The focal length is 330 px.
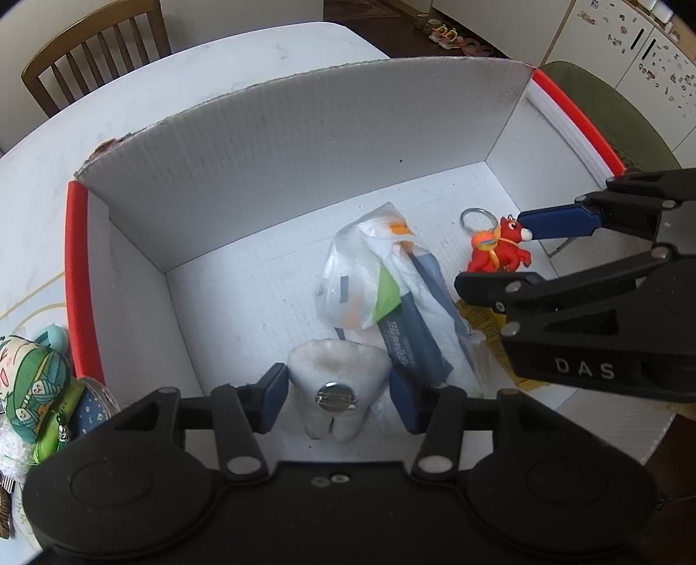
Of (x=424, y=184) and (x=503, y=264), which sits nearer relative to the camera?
(x=503, y=264)

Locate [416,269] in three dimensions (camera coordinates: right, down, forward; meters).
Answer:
(0.035, -0.013, 0.148)

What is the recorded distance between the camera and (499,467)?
5.4 centimetres

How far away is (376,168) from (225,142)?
0.343 ft

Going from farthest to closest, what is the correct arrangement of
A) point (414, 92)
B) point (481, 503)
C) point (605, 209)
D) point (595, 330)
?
point (414, 92)
point (605, 209)
point (595, 330)
point (481, 503)

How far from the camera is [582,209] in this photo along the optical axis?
0.420 feet

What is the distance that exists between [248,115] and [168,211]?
0.07m

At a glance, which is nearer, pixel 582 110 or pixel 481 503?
pixel 481 503

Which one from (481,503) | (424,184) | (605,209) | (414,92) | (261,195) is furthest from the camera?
(424,184)

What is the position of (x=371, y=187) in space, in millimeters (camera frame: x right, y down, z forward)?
(21, -77, 219)

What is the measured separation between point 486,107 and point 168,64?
14.80 inches

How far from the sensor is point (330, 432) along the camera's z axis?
0.551 ft

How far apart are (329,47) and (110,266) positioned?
13.76 inches

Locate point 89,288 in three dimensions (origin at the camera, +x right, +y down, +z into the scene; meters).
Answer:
(-0.091, -0.003, 0.092)

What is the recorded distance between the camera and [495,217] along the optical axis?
0.23 metres

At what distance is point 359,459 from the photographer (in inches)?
6.55

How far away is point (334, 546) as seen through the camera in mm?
40

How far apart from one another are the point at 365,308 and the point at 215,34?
3.730ft

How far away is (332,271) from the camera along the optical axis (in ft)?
0.53

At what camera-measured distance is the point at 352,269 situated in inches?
6.14

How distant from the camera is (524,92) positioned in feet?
0.55

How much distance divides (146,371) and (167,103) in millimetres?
290

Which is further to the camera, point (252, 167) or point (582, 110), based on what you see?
point (582, 110)
